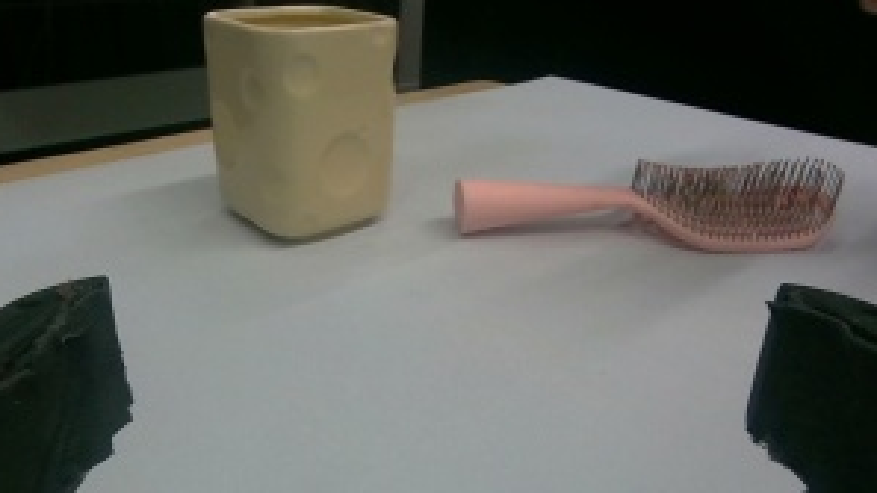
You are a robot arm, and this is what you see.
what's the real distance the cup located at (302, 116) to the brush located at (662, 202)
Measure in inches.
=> 8.2
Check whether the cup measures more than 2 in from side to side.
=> Yep.
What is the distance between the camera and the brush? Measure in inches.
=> 14.3
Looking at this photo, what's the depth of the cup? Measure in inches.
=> 12.1
